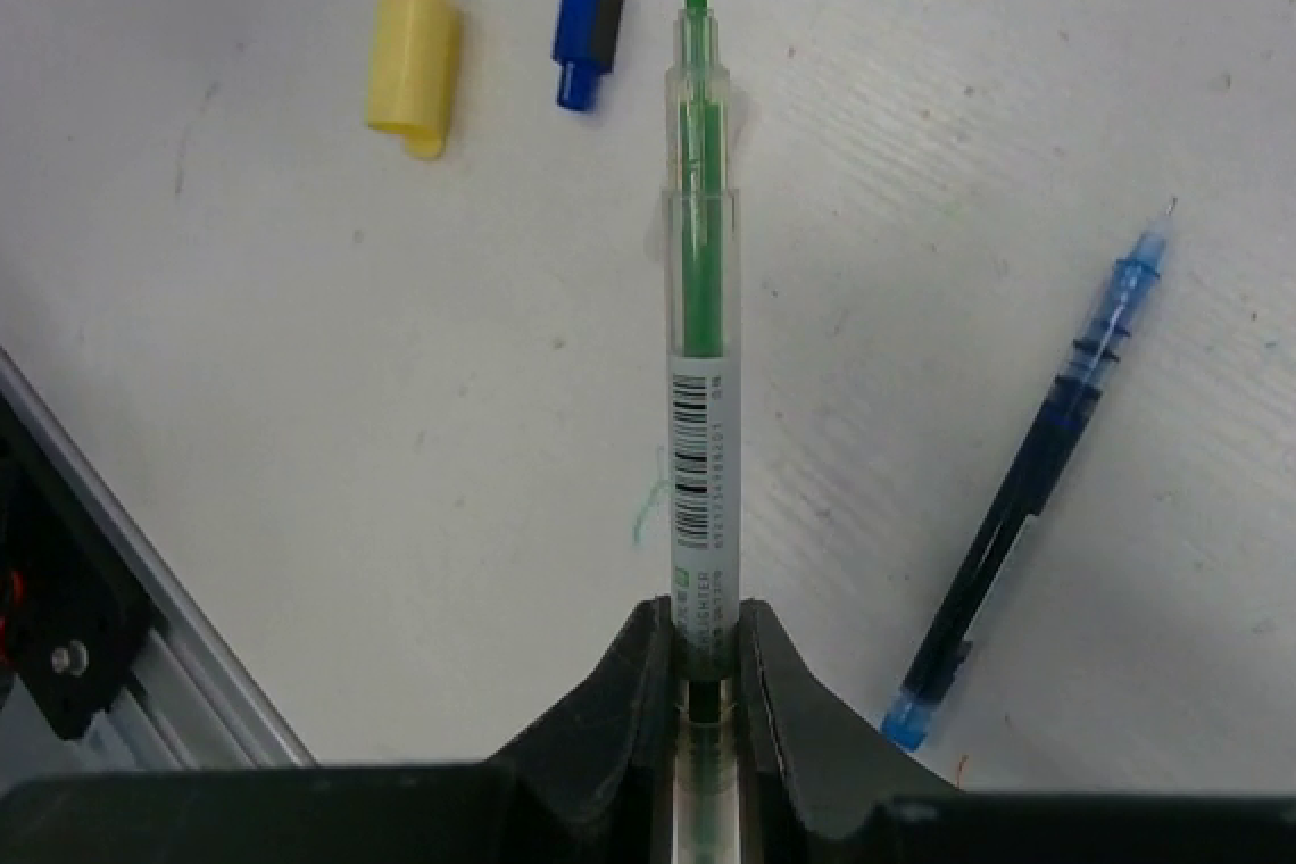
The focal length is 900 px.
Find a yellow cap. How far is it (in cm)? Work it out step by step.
Position in the image: (414, 42)
Edges: (372, 62), (455, 74)
Size in the image = √((455 - 372)² + (74 - 62)²) = 84 px
Actual size ≈ 2.3 cm
Distance from the camera = focal length · actual size / size in the image = 900 · 2.3 / 84 = 24.6 cm
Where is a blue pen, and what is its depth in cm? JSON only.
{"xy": [1056, 428], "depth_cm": 18.0}
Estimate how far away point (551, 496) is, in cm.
24.4
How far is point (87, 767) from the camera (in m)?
0.34
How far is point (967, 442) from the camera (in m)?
0.19
